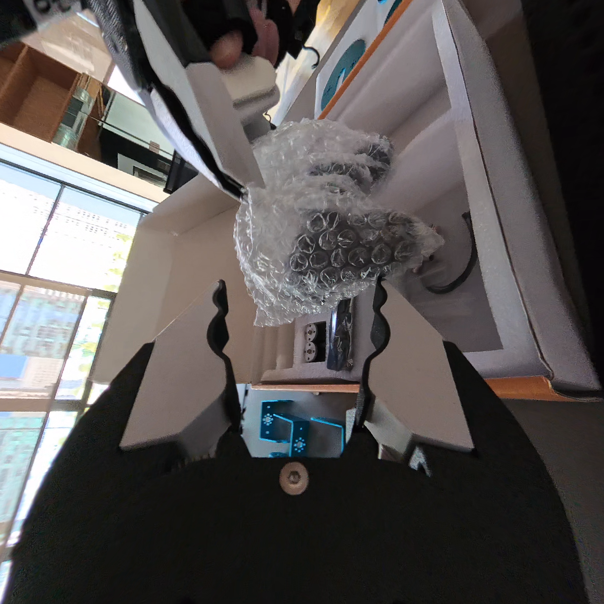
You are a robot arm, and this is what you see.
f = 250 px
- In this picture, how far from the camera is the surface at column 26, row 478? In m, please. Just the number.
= 2.374
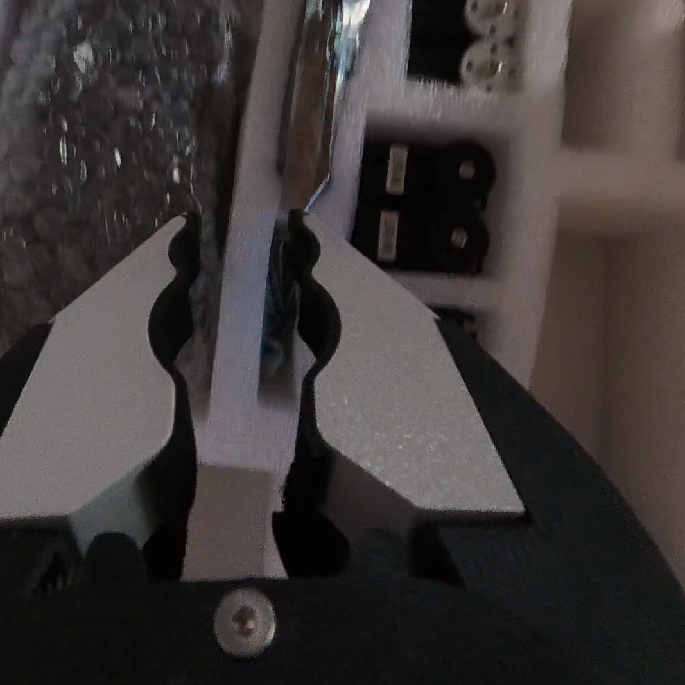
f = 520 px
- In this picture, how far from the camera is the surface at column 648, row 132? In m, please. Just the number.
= 0.175
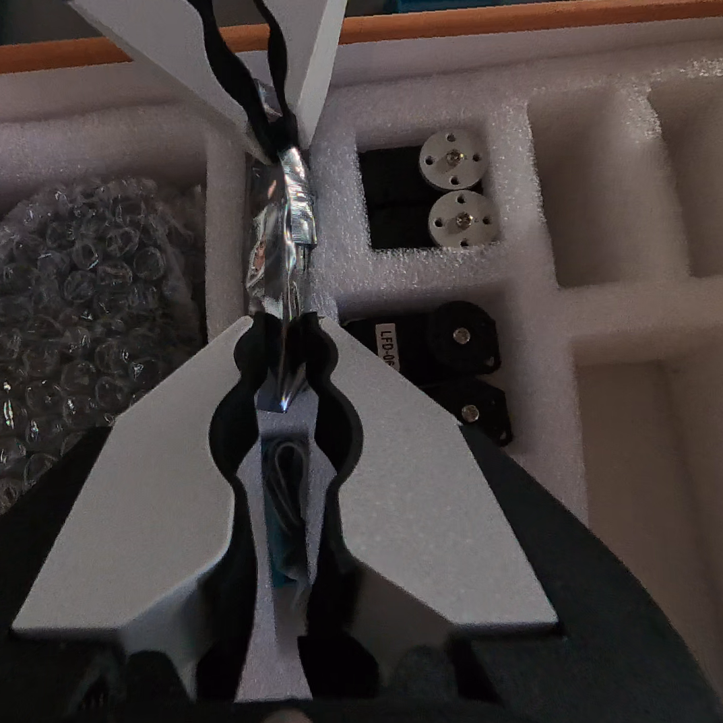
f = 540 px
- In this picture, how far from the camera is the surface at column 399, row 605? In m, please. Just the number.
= 0.068
